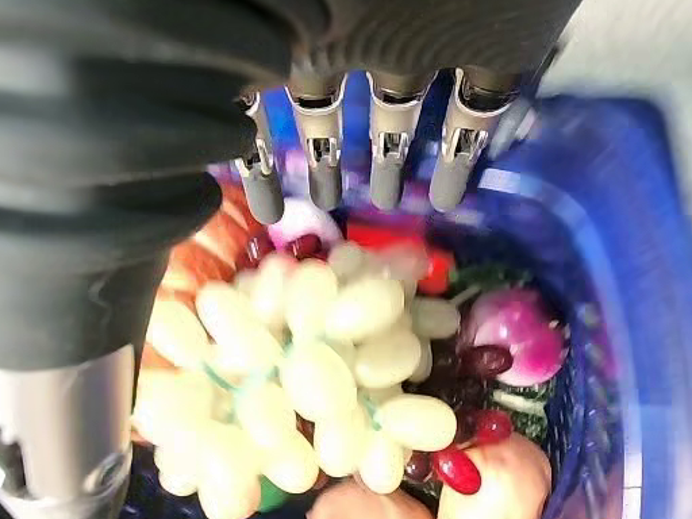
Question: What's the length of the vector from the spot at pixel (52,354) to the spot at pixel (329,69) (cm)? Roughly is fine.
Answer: 6 centimetres

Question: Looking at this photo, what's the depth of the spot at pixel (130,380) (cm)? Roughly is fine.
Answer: 8 centimetres

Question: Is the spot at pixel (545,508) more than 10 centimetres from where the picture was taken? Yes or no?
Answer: yes

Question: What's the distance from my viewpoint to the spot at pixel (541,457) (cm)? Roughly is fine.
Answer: 29 centimetres

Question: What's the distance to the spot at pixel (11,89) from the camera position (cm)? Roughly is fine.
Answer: 4 centimetres

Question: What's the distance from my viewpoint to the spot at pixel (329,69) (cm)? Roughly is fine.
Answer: 8 centimetres

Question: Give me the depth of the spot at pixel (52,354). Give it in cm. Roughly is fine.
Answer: 6 centimetres

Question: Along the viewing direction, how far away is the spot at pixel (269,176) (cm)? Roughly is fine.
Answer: 15 centimetres

